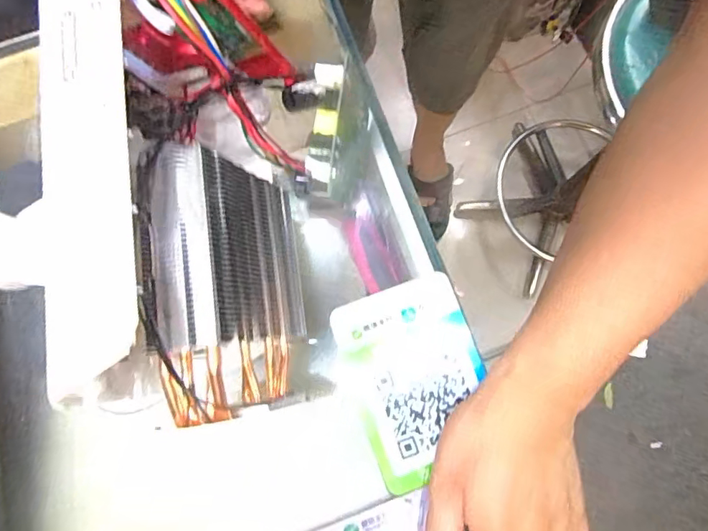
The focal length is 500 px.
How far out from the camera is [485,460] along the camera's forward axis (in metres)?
0.285

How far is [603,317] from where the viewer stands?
269 mm

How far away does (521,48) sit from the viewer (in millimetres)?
1377

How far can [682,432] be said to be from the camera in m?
1.265

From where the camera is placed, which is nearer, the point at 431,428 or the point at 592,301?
the point at 592,301

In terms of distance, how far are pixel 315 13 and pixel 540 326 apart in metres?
0.301

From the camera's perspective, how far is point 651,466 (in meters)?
1.252

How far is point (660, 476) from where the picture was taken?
123.7 cm

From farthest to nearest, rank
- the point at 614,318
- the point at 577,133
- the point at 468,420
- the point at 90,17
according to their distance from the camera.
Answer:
1. the point at 577,133
2. the point at 468,420
3. the point at 614,318
4. the point at 90,17

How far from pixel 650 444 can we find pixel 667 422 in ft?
0.237

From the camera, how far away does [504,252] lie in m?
1.264

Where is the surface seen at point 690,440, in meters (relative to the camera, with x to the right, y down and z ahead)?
(0.868, 0.449, 1.258)

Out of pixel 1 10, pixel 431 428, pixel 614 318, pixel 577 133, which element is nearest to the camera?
pixel 614 318

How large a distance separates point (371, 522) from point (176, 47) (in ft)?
1.095

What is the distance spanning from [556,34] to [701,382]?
1.016m

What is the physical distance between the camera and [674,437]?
4.135 ft

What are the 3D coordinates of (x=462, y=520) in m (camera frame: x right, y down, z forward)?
(0.063, 0.145, 0.287)

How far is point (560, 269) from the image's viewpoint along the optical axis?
292 millimetres

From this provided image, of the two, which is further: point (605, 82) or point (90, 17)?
point (605, 82)

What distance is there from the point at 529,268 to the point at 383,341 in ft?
3.162

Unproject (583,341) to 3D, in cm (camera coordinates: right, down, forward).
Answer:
(12.8, 4.2, 27.2)

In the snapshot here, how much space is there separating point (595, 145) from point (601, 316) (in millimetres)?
1190

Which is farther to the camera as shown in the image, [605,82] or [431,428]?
[605,82]
